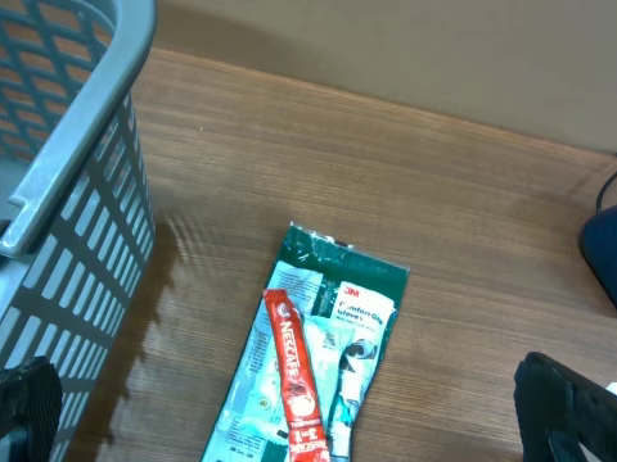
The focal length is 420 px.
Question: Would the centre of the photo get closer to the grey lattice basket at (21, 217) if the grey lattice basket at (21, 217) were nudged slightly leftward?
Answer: no

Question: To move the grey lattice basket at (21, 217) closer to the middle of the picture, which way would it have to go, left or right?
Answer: right

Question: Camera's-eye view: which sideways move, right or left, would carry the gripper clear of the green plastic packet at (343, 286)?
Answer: left

